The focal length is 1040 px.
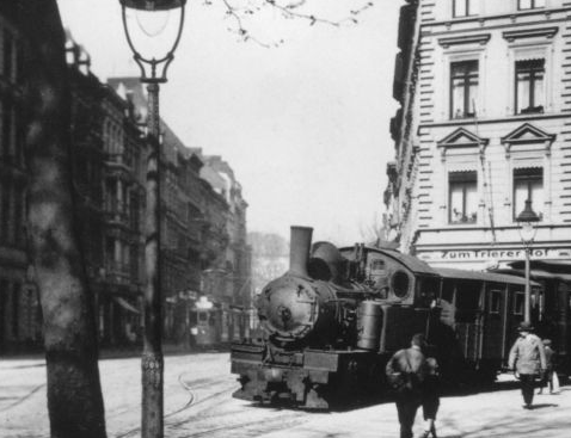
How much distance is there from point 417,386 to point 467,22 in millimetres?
25104

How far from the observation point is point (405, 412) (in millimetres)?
13665

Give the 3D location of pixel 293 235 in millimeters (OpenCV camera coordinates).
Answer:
(160, 341, 20958)

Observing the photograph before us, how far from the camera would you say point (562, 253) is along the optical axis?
33.1 meters

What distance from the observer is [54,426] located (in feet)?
22.9

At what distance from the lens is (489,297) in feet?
77.1

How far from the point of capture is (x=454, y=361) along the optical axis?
72.8 feet

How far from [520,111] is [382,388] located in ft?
57.3

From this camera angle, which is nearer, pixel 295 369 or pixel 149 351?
pixel 149 351

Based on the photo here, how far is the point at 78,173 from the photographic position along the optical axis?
60.6 metres

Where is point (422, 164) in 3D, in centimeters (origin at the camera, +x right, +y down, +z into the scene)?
(501, -200, 3800)

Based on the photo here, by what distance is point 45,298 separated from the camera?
7.00 metres

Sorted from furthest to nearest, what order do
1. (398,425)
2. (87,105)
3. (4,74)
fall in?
1. (87,105)
2. (4,74)
3. (398,425)

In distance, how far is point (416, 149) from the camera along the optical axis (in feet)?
137

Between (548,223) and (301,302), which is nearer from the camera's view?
(301,302)

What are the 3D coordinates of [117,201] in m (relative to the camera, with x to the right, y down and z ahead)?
(-10.77, -1.13, 67.32)

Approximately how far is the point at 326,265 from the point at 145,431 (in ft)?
39.3

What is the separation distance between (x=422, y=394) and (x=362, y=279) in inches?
306

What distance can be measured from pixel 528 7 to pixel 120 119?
38.9 m

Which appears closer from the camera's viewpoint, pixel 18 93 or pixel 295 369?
pixel 295 369

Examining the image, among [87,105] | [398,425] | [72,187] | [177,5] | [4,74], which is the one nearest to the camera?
[72,187]

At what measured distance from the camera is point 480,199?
36.0 m

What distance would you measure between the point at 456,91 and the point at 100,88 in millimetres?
30858
